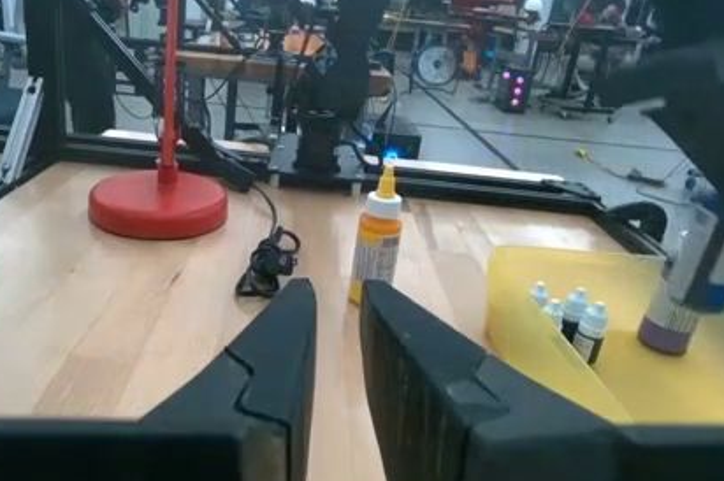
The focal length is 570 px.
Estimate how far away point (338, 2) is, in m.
0.718
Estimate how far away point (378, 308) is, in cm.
9.3
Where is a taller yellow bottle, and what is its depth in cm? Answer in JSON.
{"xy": [378, 236], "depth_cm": 43.9}
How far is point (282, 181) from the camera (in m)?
0.759
